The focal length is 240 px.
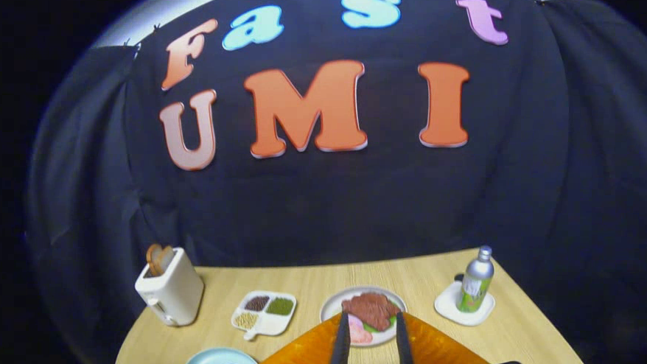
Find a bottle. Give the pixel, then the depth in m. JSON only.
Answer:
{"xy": [476, 281], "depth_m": 0.372}

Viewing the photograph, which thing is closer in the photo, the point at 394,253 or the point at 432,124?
the point at 432,124

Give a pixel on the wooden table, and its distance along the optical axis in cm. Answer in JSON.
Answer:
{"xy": [530, 332], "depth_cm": 27.0}

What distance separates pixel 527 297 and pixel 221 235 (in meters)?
1.032

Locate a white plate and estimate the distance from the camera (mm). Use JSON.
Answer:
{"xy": [335, 301], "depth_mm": 535}

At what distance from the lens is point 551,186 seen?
54.8 cm

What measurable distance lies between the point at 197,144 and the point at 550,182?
1.209 meters

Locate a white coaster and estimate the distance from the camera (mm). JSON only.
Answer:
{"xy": [452, 308], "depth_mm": 427}

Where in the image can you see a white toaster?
[170, 287]

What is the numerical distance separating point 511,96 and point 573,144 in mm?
297

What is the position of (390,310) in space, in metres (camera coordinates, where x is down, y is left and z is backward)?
(0.329, -0.141, -0.452)

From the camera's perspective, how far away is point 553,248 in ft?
1.768

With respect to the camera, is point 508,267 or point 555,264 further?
point 508,267

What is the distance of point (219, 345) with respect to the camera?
0.414 m

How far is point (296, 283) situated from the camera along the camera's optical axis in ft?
2.176

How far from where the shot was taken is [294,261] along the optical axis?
2.664 ft

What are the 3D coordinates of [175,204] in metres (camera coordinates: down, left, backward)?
(0.075, 0.626, -0.867)

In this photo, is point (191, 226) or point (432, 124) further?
point (191, 226)

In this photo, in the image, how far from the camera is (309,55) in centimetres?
60.1

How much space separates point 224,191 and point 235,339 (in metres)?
0.527

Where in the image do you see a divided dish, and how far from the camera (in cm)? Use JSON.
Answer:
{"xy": [264, 312], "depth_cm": 52.3}

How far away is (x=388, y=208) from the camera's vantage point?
69.1 cm

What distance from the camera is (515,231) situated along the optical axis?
626mm
